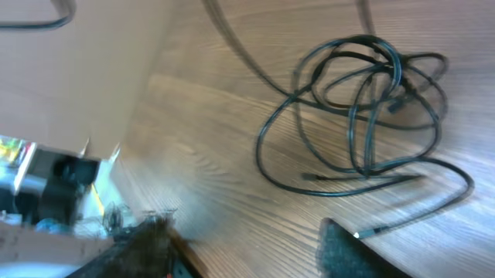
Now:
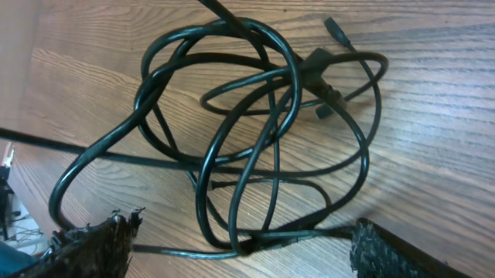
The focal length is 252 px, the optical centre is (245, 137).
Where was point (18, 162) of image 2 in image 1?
[121, 159]
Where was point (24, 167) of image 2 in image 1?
[126, 163]
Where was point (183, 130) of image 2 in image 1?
[284, 136]
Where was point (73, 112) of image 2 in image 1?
[180, 122]
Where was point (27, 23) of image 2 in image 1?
[152, 56]
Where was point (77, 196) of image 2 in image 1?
[173, 189]
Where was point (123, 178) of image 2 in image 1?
[220, 175]
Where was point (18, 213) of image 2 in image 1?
[81, 217]
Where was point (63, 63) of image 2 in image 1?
[176, 85]
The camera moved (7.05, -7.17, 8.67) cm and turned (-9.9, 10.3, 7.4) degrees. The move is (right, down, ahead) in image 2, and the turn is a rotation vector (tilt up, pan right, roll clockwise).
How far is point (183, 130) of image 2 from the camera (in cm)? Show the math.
Match in image 1: (284, 136)
Lens distortion: small
With the camera's turn undone = (284, 136) rotated by (9.9, -10.3, -7.4) degrees = (235, 90)
Shift in x = 235 − 183 = 52 px
Pixels from centre = 235 − 245 = -10 px
Depth = (focal length × move right − pixels from centre × move ahead) / shift = (252 × 7.05 − (-10) × 8.67) / 52 = (1776.6 − (-86.7)) / 52 = 1863.3 / 52 = 35.8 cm
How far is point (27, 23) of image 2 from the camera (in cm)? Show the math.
Match in image 1: (152, 56)
Lens distortion: small
With the camera's turn undone = (152, 56) rotated by (9.9, -10.3, -7.4) degrees = (72, 12)
Shift in x = 72 − 27 = 45 px
Pixels from centre = 72 − 245 = -173 px
Depth = (focal length × move right − pixels from centre × move ahead) / shift = (252 × 7.05 − (-173) × 8.67) / 45 = (1776.6 − (-1499.91)) / 45 = 3276.51 / 45 = 72.8 cm
